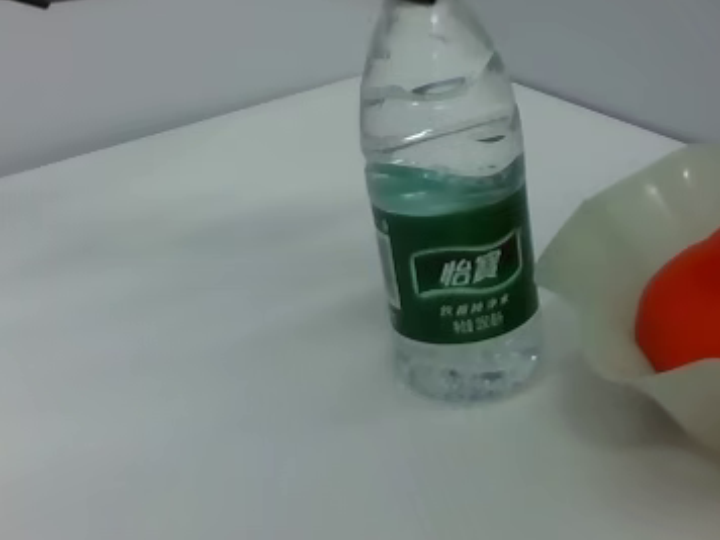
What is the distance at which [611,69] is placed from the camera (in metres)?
0.72

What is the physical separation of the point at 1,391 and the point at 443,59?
25.4cm

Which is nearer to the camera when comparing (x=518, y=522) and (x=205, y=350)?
(x=518, y=522)

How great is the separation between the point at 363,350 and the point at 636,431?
0.437 ft

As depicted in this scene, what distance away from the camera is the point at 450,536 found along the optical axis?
40.0 cm

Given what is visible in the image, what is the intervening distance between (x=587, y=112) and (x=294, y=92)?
239 millimetres

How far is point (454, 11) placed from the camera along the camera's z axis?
427 millimetres

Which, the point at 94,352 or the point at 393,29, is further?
the point at 94,352

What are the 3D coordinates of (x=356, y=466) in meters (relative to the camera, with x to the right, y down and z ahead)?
(-0.001, 0.072, 0.445)

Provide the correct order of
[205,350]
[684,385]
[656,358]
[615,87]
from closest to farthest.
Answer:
[684,385] < [656,358] < [205,350] < [615,87]

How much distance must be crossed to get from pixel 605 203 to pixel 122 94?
0.46m

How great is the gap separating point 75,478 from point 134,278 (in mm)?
182

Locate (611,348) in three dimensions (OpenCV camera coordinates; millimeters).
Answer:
(85, 27, 412)

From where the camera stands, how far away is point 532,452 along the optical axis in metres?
0.43

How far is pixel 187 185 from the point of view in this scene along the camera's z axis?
75.1cm

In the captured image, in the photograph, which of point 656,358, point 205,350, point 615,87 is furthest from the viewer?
point 615,87

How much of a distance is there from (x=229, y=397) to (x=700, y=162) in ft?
0.71

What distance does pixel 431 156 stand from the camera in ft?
1.41

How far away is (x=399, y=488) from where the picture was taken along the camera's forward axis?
429 millimetres

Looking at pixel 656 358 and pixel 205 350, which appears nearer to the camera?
pixel 656 358

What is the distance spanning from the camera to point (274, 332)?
552 millimetres

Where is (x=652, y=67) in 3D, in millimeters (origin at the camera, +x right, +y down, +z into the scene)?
(164, -114, 688)

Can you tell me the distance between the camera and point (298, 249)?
634 mm
